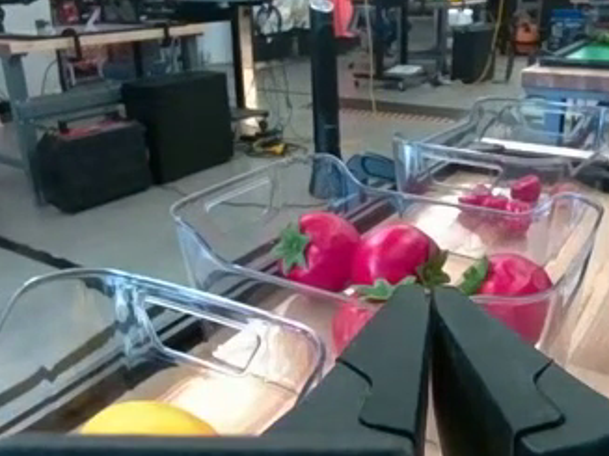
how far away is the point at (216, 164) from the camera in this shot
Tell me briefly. Relative to the camera, the point at (216, 164) sits at a depth of 3.96 m.
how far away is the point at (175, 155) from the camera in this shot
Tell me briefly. Relative to the camera, the point at (175, 155) sits at a depth of 3.70 m.
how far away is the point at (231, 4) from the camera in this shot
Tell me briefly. Relative to the camera, the point at (231, 4) sits at a depth of 4.14 m.
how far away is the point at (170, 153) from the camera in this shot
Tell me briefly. Relative to the camera, the point at (170, 153) sits at a depth of 3.66 m.
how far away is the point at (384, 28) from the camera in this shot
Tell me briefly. Relative to the camera, the point at (384, 28) sits at a depth of 4.45 m.
